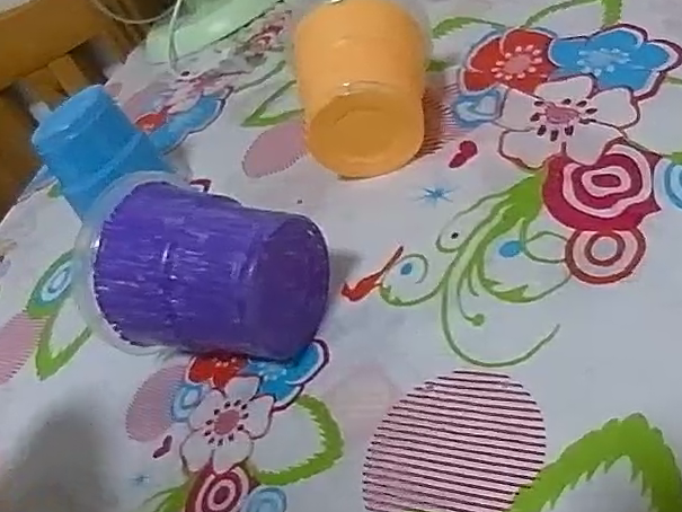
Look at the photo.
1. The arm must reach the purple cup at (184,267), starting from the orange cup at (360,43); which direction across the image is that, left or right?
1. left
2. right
1
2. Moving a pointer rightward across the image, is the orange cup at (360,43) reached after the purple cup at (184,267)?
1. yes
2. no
1
